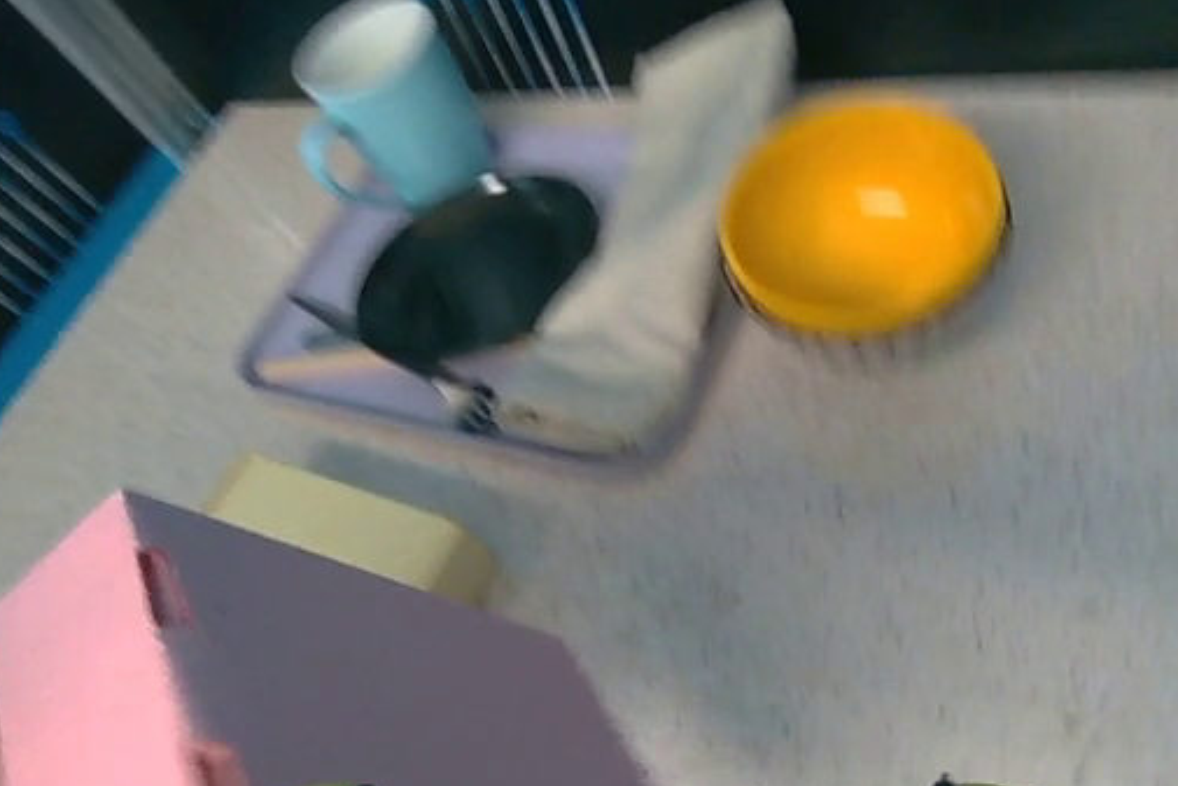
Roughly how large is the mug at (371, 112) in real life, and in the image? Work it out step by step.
Real size ~ 10.1 cm
Edges: (302, 147), (458, 69)
Size in pixels = sqrt((458 - 302)**2 + (147 - 69)**2) = 174 px
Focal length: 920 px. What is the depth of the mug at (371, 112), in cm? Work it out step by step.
Distance from the camera = focal length * real size / size in pixels = 920 * 10.1 / 174 = 53.4 cm
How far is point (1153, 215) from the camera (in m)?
0.410
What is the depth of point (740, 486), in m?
0.413
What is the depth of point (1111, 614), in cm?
33.2
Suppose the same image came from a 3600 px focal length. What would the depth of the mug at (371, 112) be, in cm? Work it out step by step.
Distance from the camera = focal length * real size / size in pixels = 3600 * 10.1 / 174 = 209.0 cm
